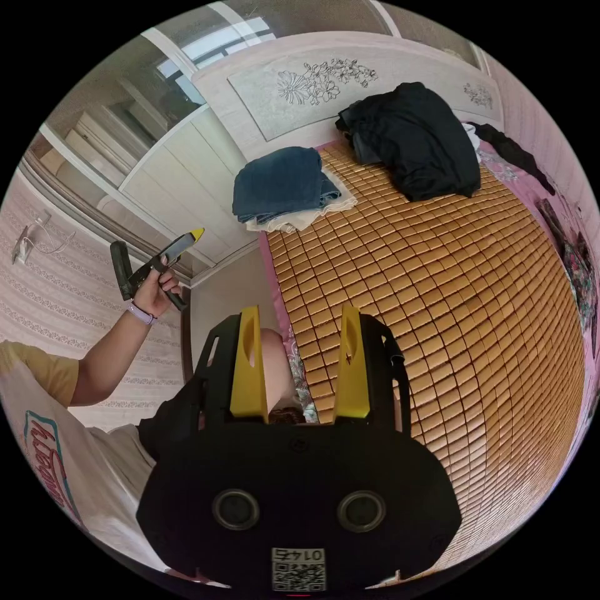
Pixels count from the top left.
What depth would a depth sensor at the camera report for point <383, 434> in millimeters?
45 millimeters.

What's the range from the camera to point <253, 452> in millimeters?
41 millimeters.

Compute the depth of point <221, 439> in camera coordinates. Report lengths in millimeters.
43 millimeters.

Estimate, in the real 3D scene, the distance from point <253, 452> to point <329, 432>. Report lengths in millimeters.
25 millimeters.

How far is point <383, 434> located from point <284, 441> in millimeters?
32 millimeters.

